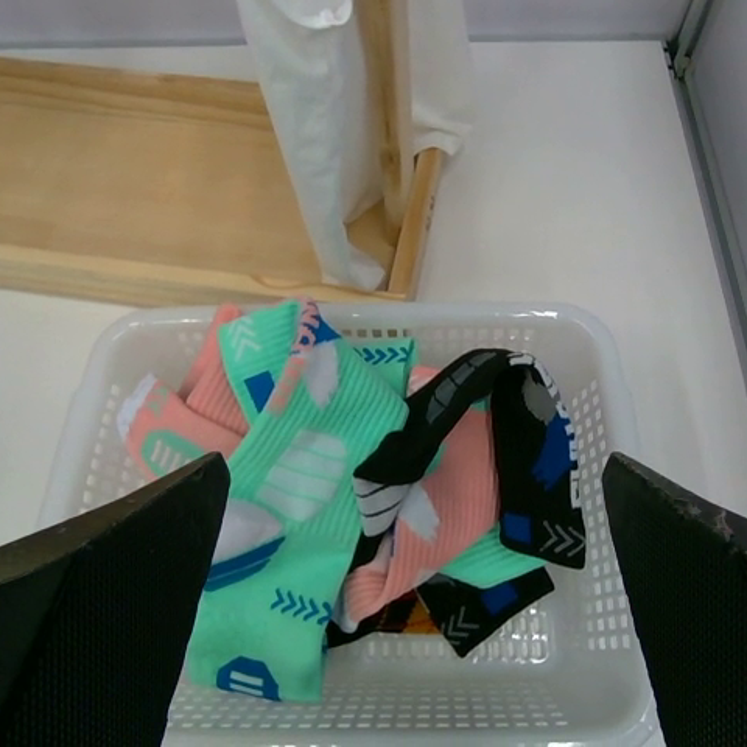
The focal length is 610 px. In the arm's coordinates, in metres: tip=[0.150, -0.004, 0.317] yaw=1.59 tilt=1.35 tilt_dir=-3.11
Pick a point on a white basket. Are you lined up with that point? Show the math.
White basket: at (561, 676)
Going straight down, the gripper lands at: (427, 606)
Error right in the picture ~ 0.085 m
Error up in the picture ~ -0.042 m
Picture right, in the arm's axes = (cos(yaw), sin(yaw)) = (cos(1.59), sin(1.59)) = (-0.019, 1.000)
Picture up, in the arm's axes = (-sin(yaw), cos(yaw)) = (-1.000, -0.019)
Move = error right * picture right + error up * picture up = 0.085 * (-0.019, 1.000) + (-0.042) * (-1.000, -0.019) = (0.040, 0.086) m
New position = tip + move = (0.150, -0.004) + (0.040, 0.086) = (0.190, 0.082) m
Length of the move = sqrt(0.040**2 + 0.086**2) = 0.095 m
Lined up (within 0.02 m)? 0.095 >= 0.02, so no
